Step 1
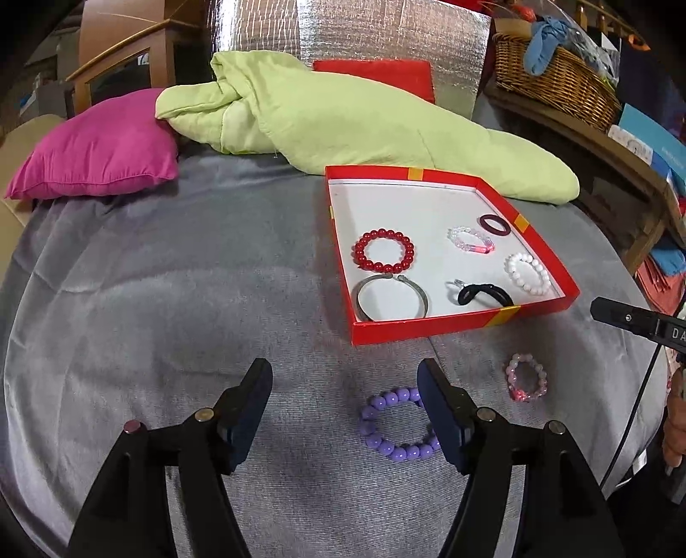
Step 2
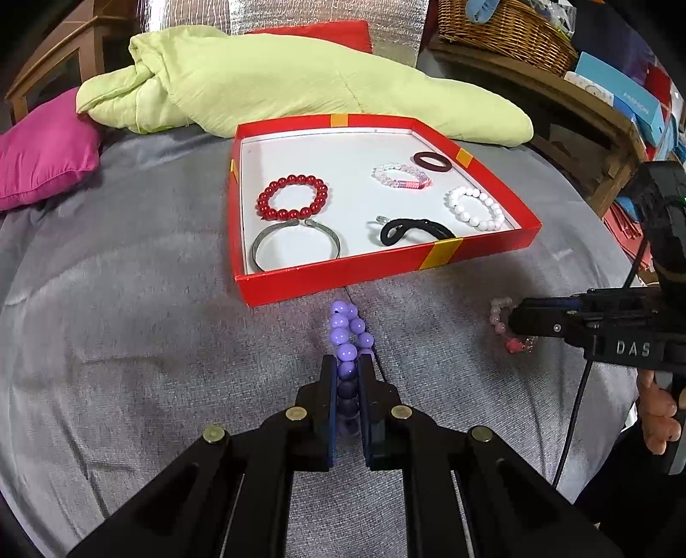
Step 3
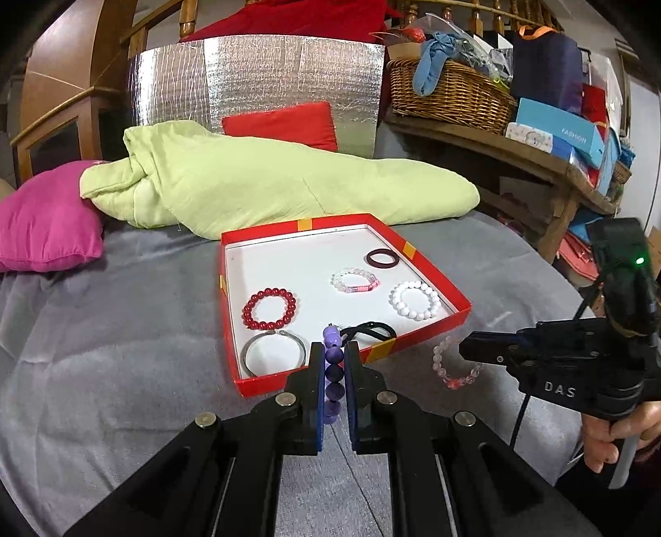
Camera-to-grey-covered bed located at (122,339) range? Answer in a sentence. The depth of the grey-covered bed located at (122,339) is 225 mm.
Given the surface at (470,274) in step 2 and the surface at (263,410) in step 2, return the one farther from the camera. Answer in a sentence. For the surface at (470,274) in step 2 versus the surface at (263,410) in step 2, the deeper object is the surface at (470,274) in step 2.
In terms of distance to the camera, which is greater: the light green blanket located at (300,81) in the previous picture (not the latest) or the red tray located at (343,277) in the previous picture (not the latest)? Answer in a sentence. Of the light green blanket located at (300,81) in the previous picture (not the latest) and the red tray located at (343,277) in the previous picture (not the latest), the one farther from the camera is the light green blanket.
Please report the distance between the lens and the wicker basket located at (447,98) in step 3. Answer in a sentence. From the lens, the wicker basket located at (447,98) in step 3 is about 610 mm away.
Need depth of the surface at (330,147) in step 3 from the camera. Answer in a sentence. The distance from the camera to the surface at (330,147) in step 3 is 887 mm.
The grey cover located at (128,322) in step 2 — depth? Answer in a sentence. Relative to the camera, the grey cover located at (128,322) in step 2 sits at a depth of 138 mm.
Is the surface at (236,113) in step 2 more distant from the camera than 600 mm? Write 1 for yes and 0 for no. 0
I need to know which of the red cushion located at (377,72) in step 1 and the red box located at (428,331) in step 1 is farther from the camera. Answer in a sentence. For the red cushion located at (377,72) in step 1 versus the red box located at (428,331) in step 1, the deeper object is the red cushion.
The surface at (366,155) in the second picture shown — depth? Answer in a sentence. Measured from the camera, the surface at (366,155) in the second picture shown is 279 mm away.
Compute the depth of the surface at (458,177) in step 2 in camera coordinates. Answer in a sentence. The camera sees the surface at (458,177) in step 2 at a depth of 272 mm.
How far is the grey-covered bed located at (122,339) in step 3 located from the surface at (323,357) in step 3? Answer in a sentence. The 3D distance between the grey-covered bed located at (122,339) in step 3 and the surface at (323,357) in step 3 comes to 279 mm.
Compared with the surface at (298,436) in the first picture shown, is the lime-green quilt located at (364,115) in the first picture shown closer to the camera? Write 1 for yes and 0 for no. 0
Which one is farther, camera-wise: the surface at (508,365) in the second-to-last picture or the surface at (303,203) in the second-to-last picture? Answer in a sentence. Out of the surface at (508,365) in the second-to-last picture and the surface at (303,203) in the second-to-last picture, the one further from the camera is the surface at (303,203) in the second-to-last picture.
